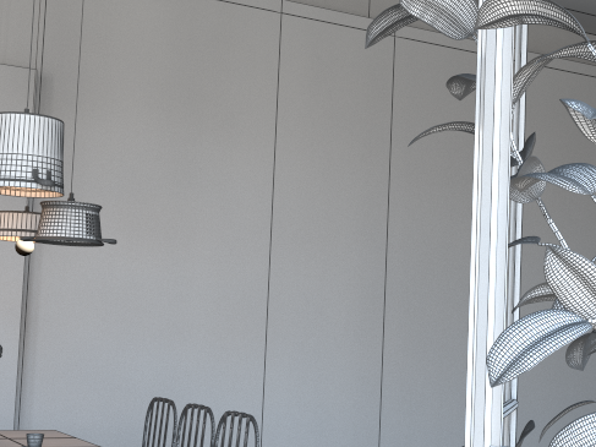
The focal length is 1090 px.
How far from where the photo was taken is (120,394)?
24.8 ft

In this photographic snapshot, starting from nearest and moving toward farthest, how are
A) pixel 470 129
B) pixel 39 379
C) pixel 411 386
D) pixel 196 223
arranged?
1. pixel 470 129
2. pixel 39 379
3. pixel 196 223
4. pixel 411 386

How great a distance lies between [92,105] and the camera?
7.66 metres

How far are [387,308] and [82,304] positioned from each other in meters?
2.38

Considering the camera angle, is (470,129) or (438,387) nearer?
(470,129)

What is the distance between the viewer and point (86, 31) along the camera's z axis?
303 inches

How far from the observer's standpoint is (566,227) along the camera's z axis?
9335 millimetres

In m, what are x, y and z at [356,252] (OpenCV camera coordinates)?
(0.46, 0.23, 8.44)

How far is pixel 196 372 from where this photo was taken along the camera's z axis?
7813 millimetres

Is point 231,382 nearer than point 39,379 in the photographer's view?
No

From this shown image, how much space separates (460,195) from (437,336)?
1.18 meters

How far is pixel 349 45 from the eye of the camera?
28.1 ft

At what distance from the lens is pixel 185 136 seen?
7924 mm

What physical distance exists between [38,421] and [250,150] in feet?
7.99

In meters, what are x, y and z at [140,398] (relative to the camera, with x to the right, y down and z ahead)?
(-1.09, 1.22, 7.63)

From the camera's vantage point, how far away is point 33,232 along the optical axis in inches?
206

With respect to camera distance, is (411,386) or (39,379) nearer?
(39,379)

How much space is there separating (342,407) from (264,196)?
1709 mm

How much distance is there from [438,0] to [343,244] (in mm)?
6598

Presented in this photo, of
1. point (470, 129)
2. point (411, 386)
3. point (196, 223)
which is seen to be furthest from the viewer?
point (411, 386)

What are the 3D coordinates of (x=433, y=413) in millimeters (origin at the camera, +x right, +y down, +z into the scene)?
(1090, 1525, 8619)

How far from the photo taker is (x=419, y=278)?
8.66 metres

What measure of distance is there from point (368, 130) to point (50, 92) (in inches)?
96.2
